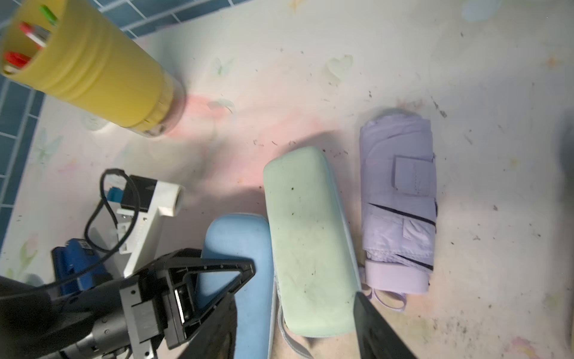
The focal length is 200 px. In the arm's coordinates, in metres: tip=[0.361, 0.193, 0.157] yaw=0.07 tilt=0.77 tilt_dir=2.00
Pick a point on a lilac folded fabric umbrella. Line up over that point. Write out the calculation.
Lilac folded fabric umbrella: at (399, 205)
Going straight down, the gripper lands at: (324, 272)
Error right in the picture ≈ 0.069 m
Error up in the picture ≈ 0.056 m
Picture right, in the arm's axes = (cos(yaw), sin(yaw)) = (cos(0.07), sin(0.07)) = (0.998, 0.070)
Picture up, in the arm's axes = (-sin(yaw), cos(yaw)) = (-0.070, 0.998)
Move = error right * picture right + error up * picture up = 0.069 * (0.998, 0.070) + 0.056 * (-0.070, 0.998) = (0.065, 0.061) m
New position = tip + move = (0.361, 0.193) + (0.065, 0.061) = (0.426, 0.254) m
Length of the move = sqrt(0.065^2 + 0.061^2) = 0.089 m
Lined up before moving (within 0.02 m)? 0.089 >= 0.02, so no
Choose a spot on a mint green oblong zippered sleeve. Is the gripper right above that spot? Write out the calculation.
Mint green oblong zippered sleeve: at (307, 243)
Going straight down, the gripper lands at: (324, 272)
Error right in the picture ≈ -0.016 m
Error up in the picture ≈ 0.024 m
Picture right, in the arm's axes = (cos(yaw), sin(yaw)) = (cos(0.07), sin(0.07)) = (0.998, 0.070)
Picture up, in the arm's axes = (-sin(yaw), cos(yaw)) = (-0.070, 0.998)
Move = error right * picture right + error up * picture up = -0.016 * (0.998, 0.070) + 0.024 * (-0.070, 0.998) = (-0.018, 0.023) m
New position = tip + move = (0.361, 0.193) + (-0.018, 0.023) = (0.343, 0.216) m
Length of the move = sqrt((-0.018)^2 + 0.023^2) = 0.029 m
Lined up (within 0.02 m)? 0.029 >= 0.02, so no
